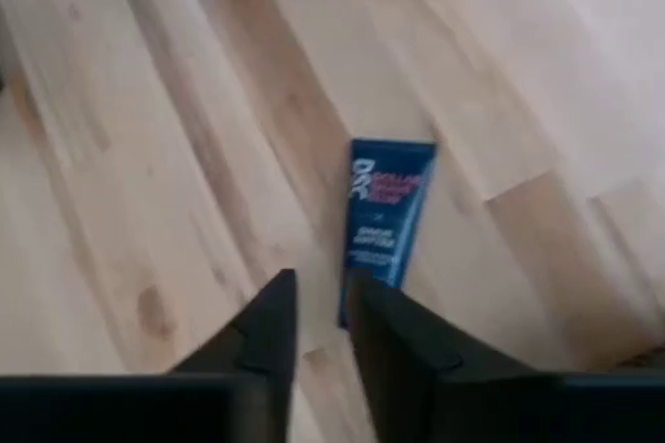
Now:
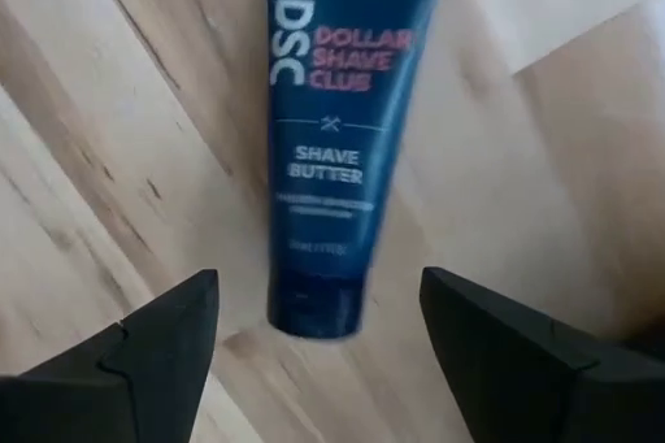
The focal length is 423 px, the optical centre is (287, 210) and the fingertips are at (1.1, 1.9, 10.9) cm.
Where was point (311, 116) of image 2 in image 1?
[368, 213]
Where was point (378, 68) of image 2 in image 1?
[404, 192]
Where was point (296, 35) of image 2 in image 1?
[363, 176]
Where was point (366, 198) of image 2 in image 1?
[396, 254]
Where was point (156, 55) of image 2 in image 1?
[292, 185]
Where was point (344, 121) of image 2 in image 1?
[386, 216]
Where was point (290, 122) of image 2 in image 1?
[357, 216]
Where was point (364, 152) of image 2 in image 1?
[396, 231]
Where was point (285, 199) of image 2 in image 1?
[352, 254]
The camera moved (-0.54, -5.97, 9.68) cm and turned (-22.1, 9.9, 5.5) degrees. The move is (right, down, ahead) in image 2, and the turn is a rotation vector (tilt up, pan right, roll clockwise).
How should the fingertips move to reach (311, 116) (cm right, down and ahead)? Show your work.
Same point in image 1: (368, 213)
Lens distortion: small
Without the rotation = (368, 213) rotated by (22.1, -9.9, -5.5) degrees = (288, 38)
Parallax in y = 38 - 116 = -78 px
Pixels from centre = 38 - 210 = -172 px
Depth = (focal length * move down - pixels from centre * move ahead) / parallax = (423 * (-5.97) - (-172) * 9.68) / (-78) = (-2525.31 - (-1664.96)) / (-78) = -860.35 / (-78) = 11.0 cm
Right of the camera = (x - centre x) * depth / focal length = (311 - 287) * 11.0 / 423 = 0.6 cm
Down from the camera = (y - centre y) * depth / focal length = (116 - 210) * 11.0 / 423 = -2.4 cm
From the fingertips = (right, down, depth) - fingertips = (0.6, -2.4, 11.0) - (1.1, 1.9, 10.9) = (-0.5, -4.3, 0.1) cm
Between the fingers? no
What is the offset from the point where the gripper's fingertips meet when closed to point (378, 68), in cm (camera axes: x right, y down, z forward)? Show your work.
Same point in image 1: (404, 192)
Lens distortion: small
Without the rotation = (404, 192) rotated by (22.1, -9.9, -5.5) degrees = (324, 12)
Parallax in y = 12 - 68 = -56 px
Pixels from centre = 12 - 210 = -198 px
Depth = (focal length * move down - pixels from centre * move ahead) / parallax = (423 * (-5.97) - (-198) * 9.68) / (-56) = (-2525.31 - (-1916.64)) / (-56) = -608.67 / (-56) = 10.9 cm
Right of the camera = (x - centre x) * depth / focal length = (378 - 287) * 10.9 / 423 = 2.3 cm
Down from the camera = (y - centre y) * depth / focal length = (68 - 210) * 10.9 / 423 = -3.7 cm
From the fingertips = (right, down, depth) - fingertips = (2.3, -3.7, 10.9) - (1.1, 1.9, 10.9) = (1.2, -5.6, 0.0) cm
Between the fingers? no
